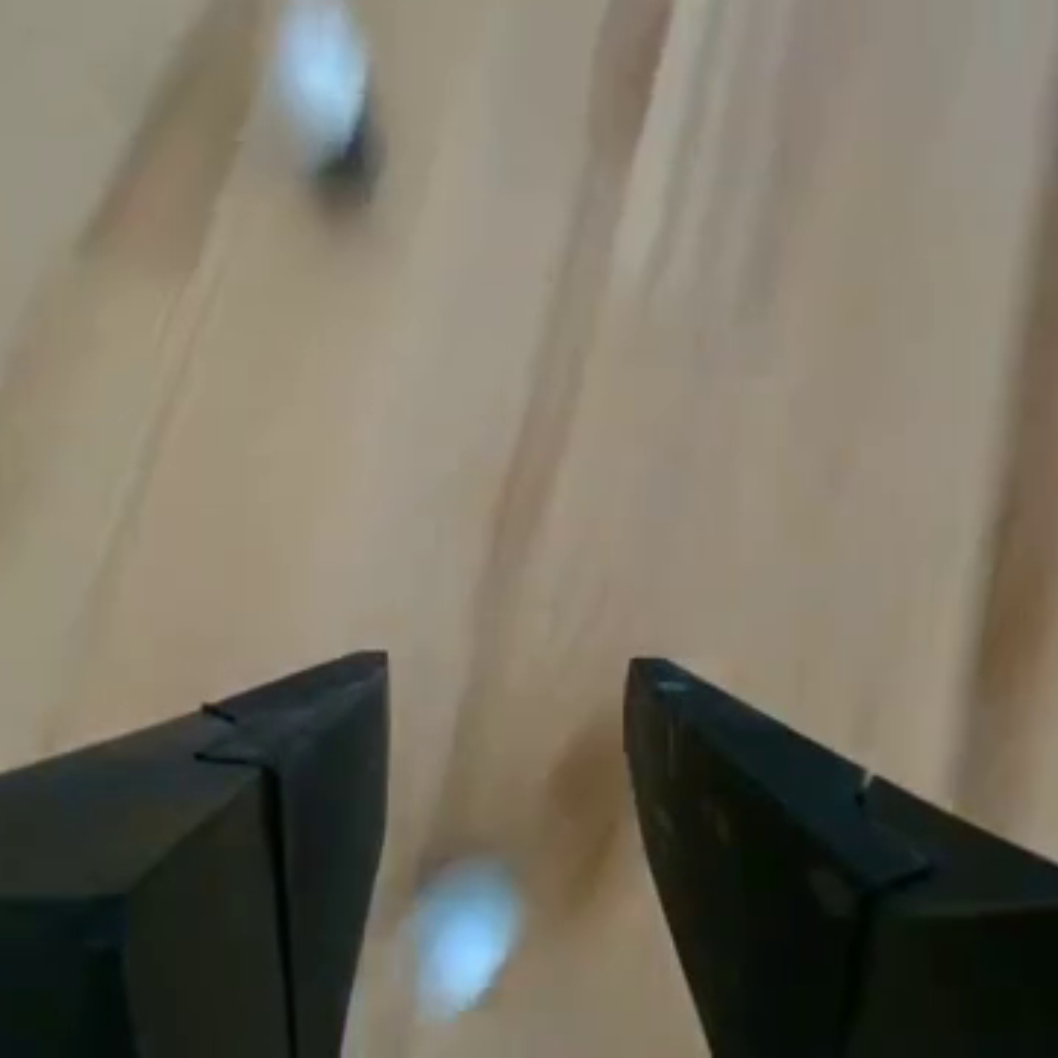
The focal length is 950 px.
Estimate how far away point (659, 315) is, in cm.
21.0
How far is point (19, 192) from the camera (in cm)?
23.4
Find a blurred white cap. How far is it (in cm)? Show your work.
Location: (468, 938)
Edges: (415, 944), (517, 931)
Size in pixels = √((517 - 415)² + (944 - 931)²) = 103 px
Actual size ≈ 2.0 cm
Depth = focal length × actual size / size in pixels = 950 × 2.0 / 103 = 18.4 cm
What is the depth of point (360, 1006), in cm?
18.4
